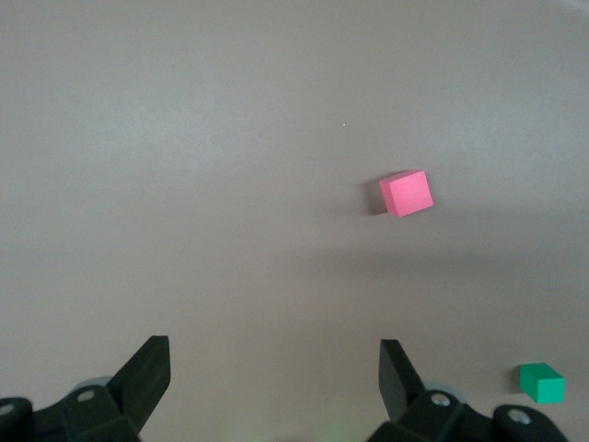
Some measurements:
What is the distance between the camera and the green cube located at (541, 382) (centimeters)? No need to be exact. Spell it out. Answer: sixty-four centimetres
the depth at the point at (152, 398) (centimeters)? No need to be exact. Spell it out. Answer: thirteen centimetres
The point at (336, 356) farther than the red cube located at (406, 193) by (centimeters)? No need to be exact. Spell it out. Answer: eleven centimetres
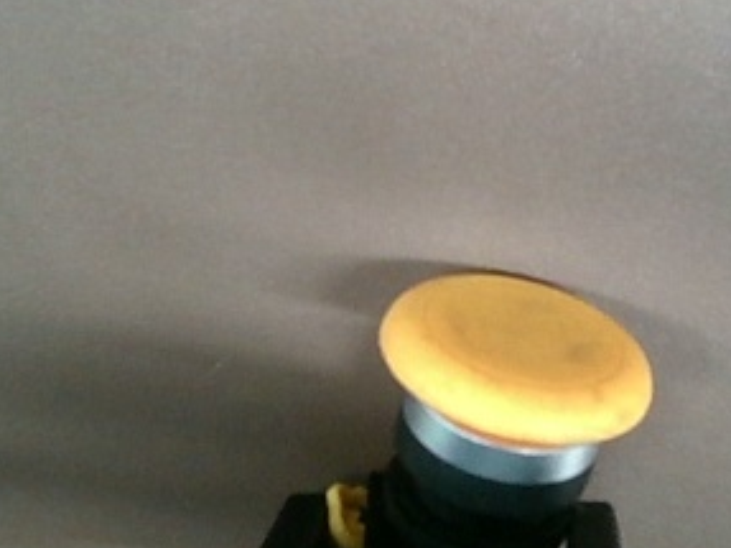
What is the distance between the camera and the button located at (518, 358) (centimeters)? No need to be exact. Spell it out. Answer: thirteen centimetres
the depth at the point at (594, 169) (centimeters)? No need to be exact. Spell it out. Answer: fifteen centimetres
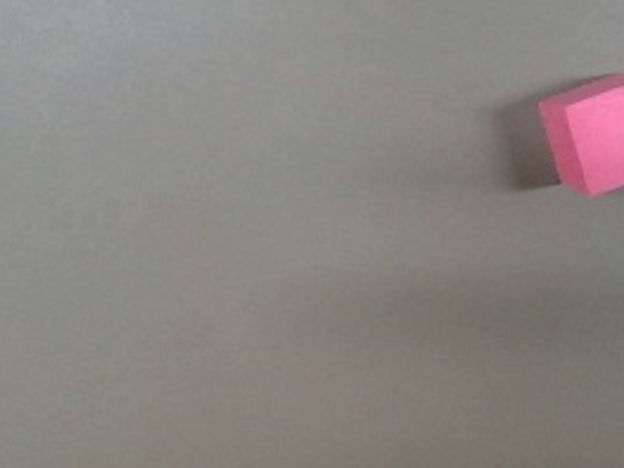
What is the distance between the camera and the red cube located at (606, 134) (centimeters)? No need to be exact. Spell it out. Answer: fifty-six centimetres
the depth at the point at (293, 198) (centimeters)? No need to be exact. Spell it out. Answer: sixty-three centimetres
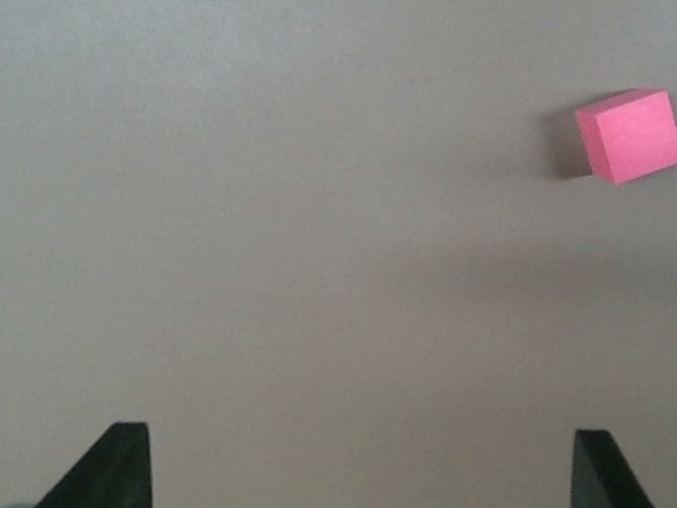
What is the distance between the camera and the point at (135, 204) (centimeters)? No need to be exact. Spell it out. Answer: sixty-four centimetres
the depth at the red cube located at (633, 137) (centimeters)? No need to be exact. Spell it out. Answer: fifty-four centimetres
